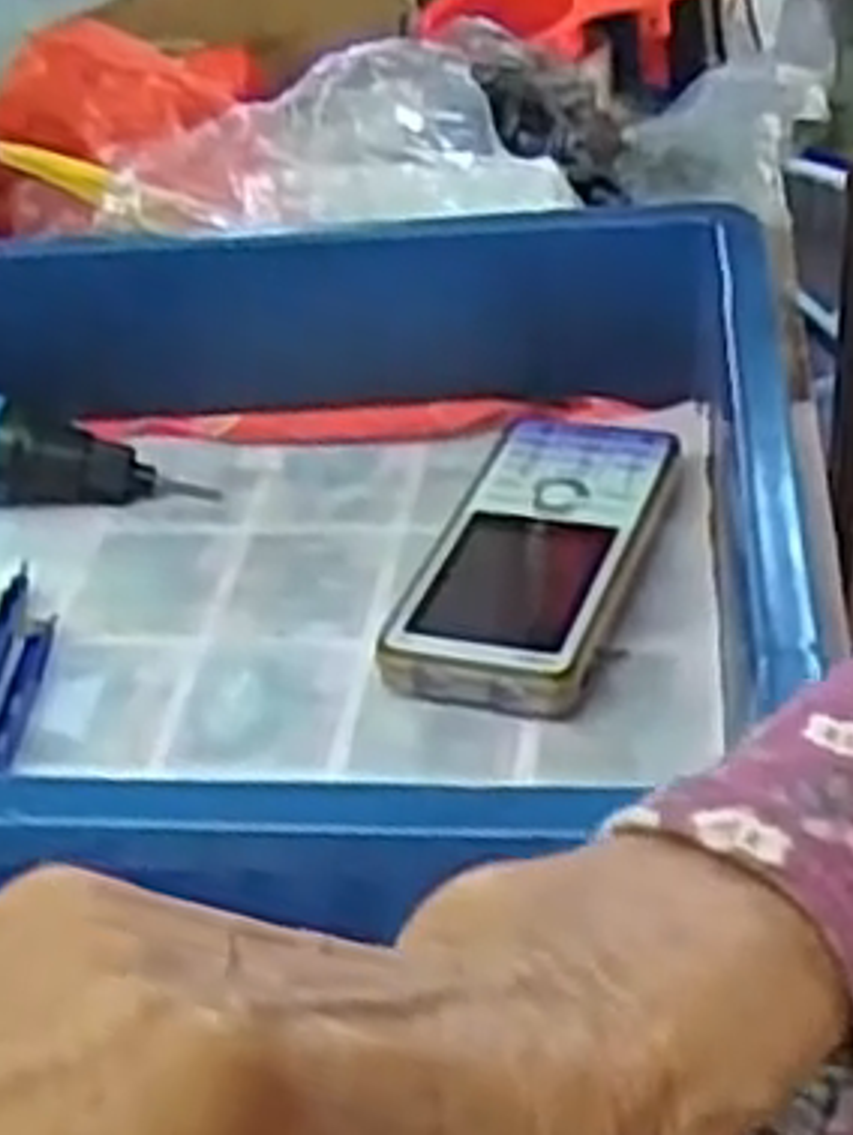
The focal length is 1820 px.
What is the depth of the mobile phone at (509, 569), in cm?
52.2
